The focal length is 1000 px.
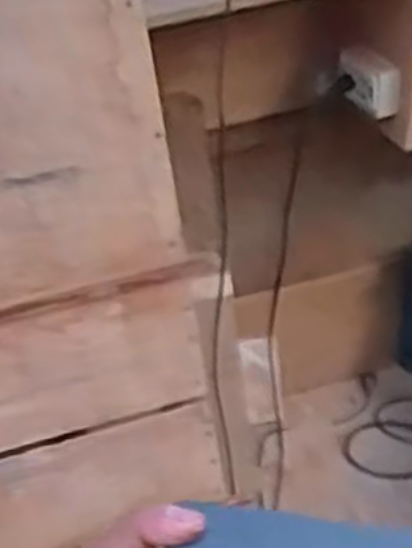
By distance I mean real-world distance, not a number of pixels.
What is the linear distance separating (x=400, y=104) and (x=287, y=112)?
19.9 cm

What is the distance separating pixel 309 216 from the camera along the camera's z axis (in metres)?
1.941

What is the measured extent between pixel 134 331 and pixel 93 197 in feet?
0.593

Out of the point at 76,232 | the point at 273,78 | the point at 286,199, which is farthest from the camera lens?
the point at 286,199

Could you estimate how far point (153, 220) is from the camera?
124.9cm

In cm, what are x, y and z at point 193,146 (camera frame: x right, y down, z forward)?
(-2.1, -20.3, 163.9)

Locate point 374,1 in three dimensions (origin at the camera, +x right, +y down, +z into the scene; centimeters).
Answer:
(22.9, -37.2, 144.2)

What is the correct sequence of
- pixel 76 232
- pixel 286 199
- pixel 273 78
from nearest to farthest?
1. pixel 76 232
2. pixel 273 78
3. pixel 286 199

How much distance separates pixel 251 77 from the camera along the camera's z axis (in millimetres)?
1587

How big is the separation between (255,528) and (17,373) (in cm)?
90.2

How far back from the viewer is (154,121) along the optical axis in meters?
1.234

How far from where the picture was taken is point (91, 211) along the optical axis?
1213 millimetres

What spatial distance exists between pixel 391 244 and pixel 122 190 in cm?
93.0

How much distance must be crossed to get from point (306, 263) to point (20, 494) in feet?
3.057

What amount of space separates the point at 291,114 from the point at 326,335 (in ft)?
1.884

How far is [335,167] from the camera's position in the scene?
72.40 inches

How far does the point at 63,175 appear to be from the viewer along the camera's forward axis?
1201mm

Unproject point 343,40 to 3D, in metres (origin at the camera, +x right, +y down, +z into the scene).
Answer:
(0.199, -0.340, 1.529)

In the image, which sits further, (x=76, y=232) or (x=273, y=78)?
(x=273, y=78)

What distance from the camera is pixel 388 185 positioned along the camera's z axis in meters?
1.896

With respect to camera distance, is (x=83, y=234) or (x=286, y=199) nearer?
(x=83, y=234)

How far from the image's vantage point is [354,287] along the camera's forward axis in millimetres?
2087
